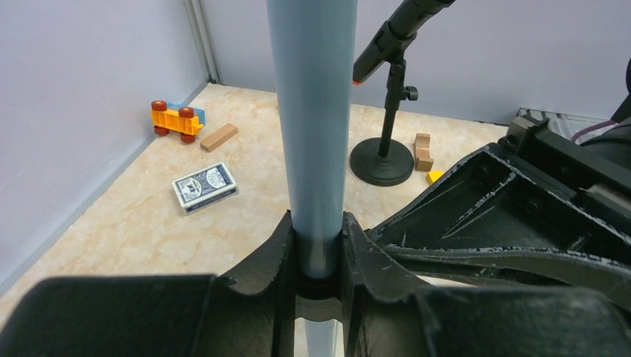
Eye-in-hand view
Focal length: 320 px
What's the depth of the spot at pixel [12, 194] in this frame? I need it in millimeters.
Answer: 431 millimetres.
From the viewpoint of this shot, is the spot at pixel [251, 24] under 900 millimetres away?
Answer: Yep.
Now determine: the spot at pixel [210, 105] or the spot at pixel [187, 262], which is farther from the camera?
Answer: The spot at pixel [210, 105].
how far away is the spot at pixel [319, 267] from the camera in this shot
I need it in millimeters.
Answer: 122 millimetres.
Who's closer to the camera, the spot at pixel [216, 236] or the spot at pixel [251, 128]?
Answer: The spot at pixel [216, 236].
